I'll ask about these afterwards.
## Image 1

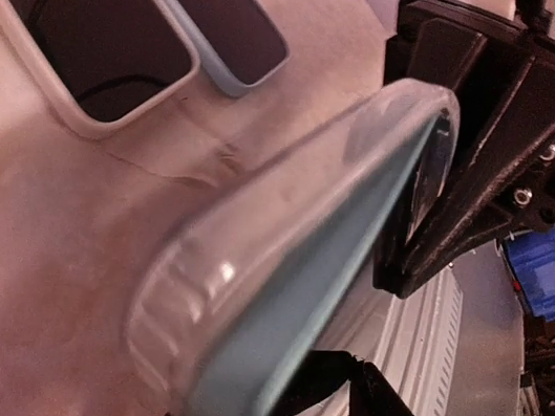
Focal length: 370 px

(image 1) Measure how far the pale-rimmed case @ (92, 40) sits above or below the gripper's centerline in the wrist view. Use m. up 0.088
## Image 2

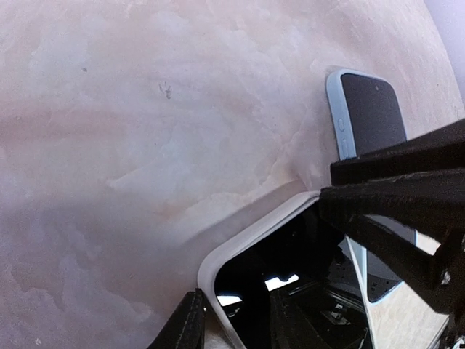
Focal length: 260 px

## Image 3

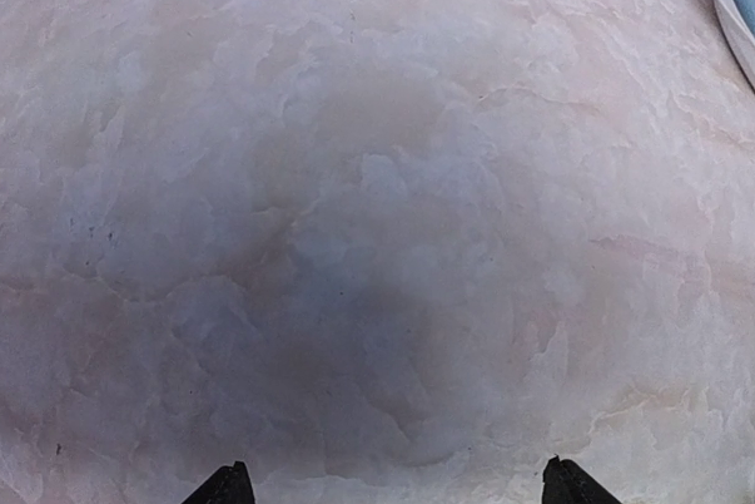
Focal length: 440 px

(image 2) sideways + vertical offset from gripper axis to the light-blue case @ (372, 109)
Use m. right 0.089, then up 0.061
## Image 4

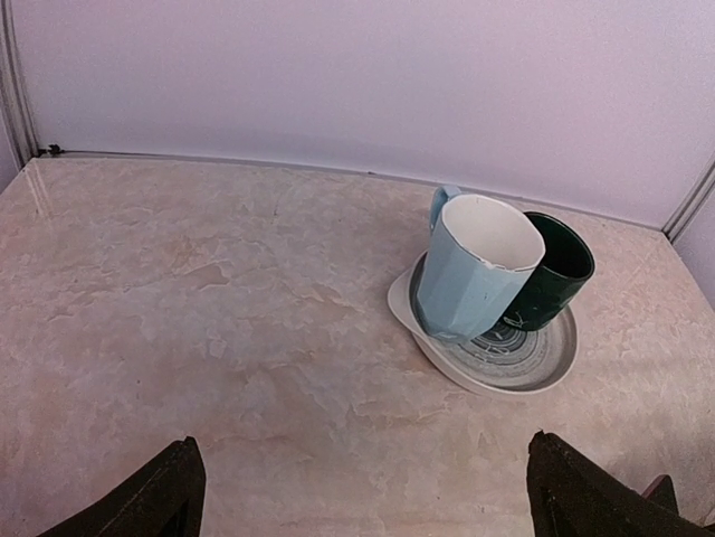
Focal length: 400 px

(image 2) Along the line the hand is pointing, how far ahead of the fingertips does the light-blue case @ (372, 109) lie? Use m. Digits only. 0.087
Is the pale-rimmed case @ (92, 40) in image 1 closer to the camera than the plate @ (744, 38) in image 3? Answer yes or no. yes
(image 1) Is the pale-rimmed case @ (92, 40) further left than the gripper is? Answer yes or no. yes
